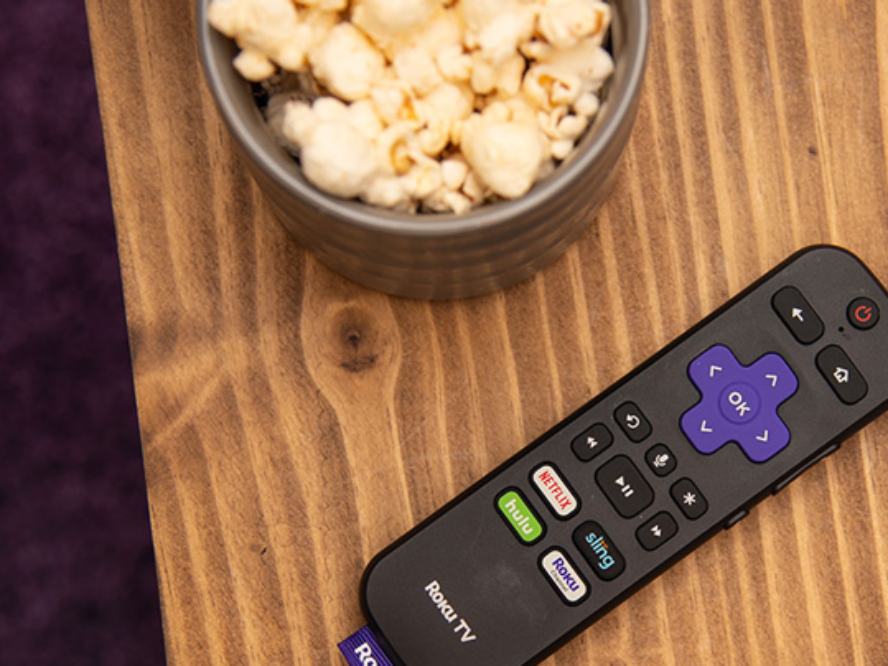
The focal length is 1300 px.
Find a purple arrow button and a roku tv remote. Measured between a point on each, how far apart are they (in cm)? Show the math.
Purple arrow button: at (738, 403), depth ≈ 29.3 cm
Roku tv remote: at (638, 478), depth ≈ 29.1 cm
Offset across the image ≈ 2.8 cm
Depth offset = 29.3 - 29.1 = 0.2 cm
Total distance = √(offset across the image² + depth offset²) = √(2.8² + 0.2²) = 2.8 cm
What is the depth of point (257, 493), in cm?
29.1
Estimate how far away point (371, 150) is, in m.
0.23
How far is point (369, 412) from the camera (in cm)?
29.3
